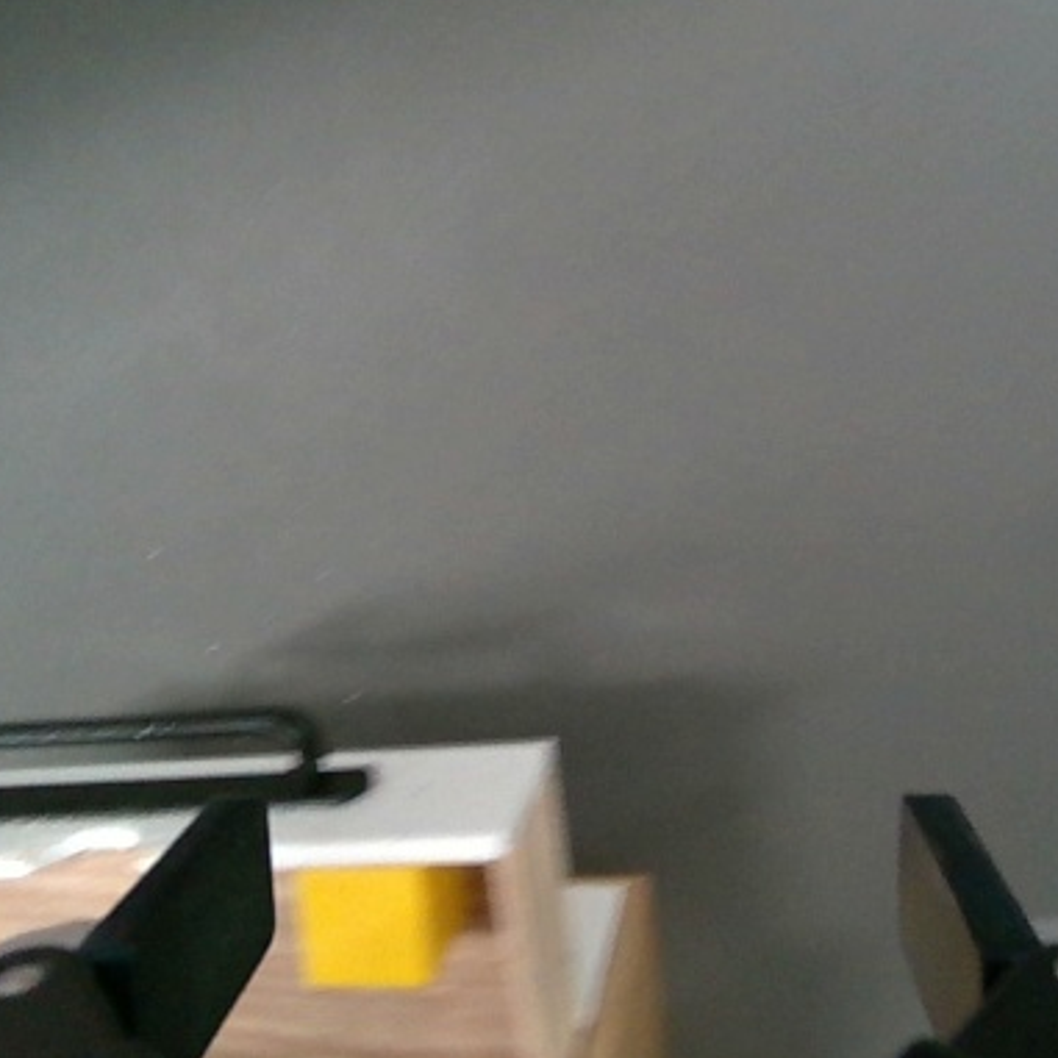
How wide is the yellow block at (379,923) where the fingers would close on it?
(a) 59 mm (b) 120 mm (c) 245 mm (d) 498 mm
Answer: (a) 59 mm
